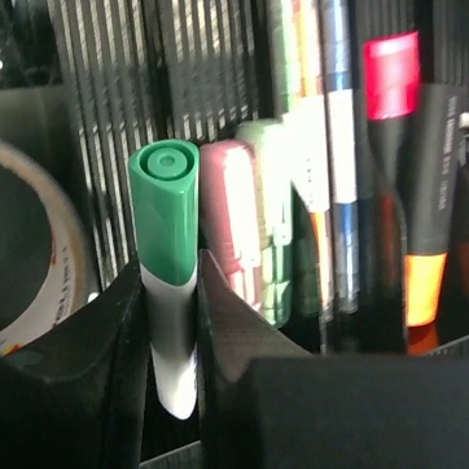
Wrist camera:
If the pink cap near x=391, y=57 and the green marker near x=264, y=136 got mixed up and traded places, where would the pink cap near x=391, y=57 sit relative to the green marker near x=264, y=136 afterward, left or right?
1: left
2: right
1
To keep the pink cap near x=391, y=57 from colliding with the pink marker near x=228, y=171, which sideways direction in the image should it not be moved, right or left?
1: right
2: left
2
